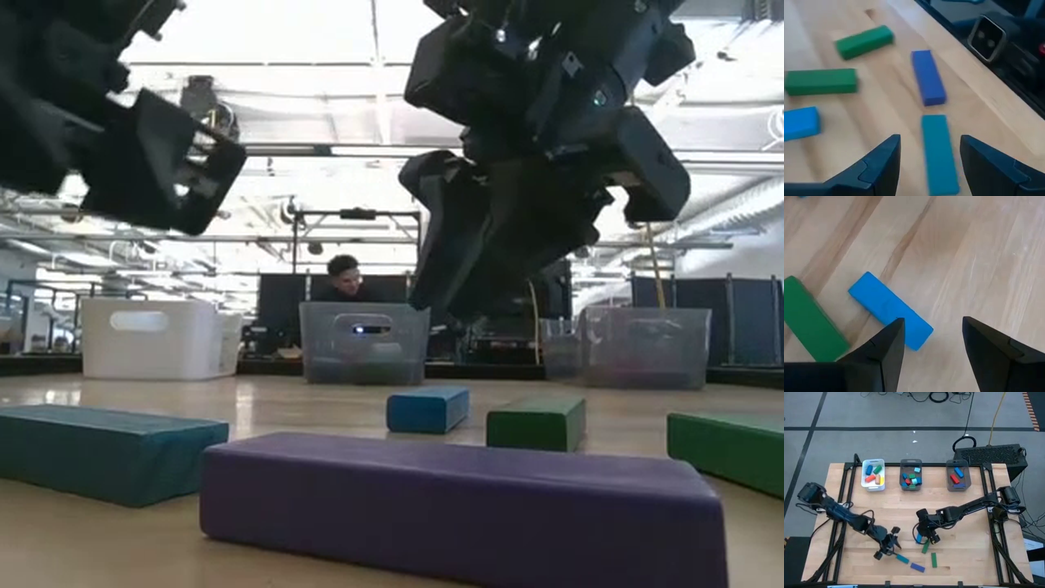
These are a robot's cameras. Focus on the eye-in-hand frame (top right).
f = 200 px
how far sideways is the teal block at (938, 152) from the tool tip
Right 0.012 m.
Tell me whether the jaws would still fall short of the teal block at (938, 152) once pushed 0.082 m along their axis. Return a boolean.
False
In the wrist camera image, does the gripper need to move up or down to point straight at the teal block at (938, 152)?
Down.
